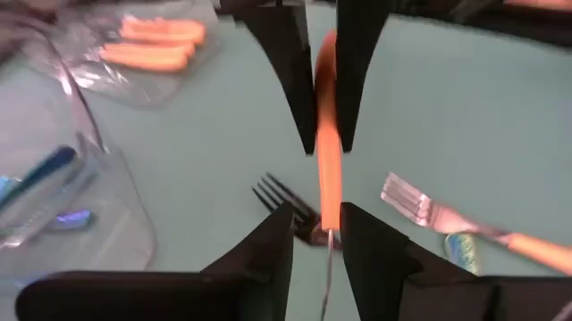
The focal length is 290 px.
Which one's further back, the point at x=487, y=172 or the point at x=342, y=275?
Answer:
The point at x=487, y=172
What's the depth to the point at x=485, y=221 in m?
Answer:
0.214m
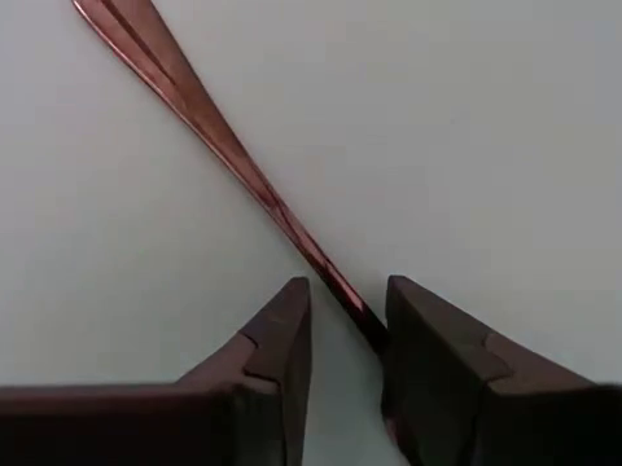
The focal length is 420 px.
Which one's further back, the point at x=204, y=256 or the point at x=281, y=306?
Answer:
The point at x=204, y=256
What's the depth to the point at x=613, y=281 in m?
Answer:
0.114m
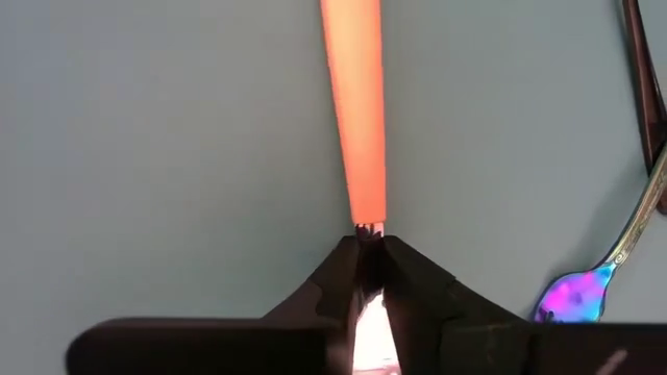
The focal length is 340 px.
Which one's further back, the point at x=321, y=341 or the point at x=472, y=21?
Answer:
The point at x=472, y=21
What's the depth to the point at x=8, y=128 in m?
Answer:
0.084m
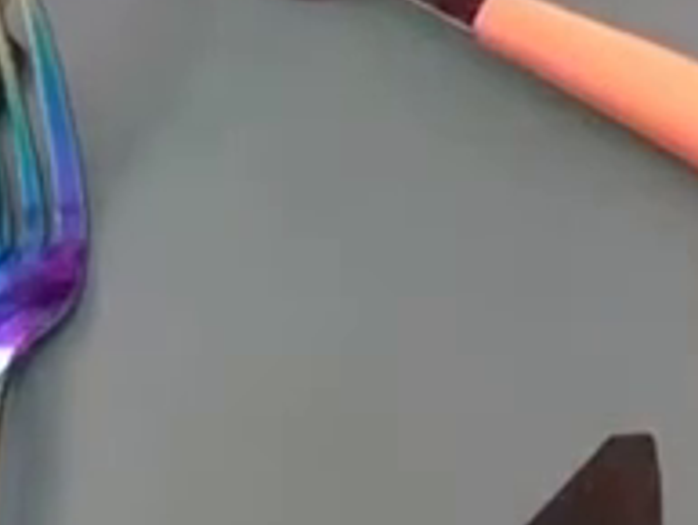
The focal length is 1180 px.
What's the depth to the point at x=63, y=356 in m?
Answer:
0.214m
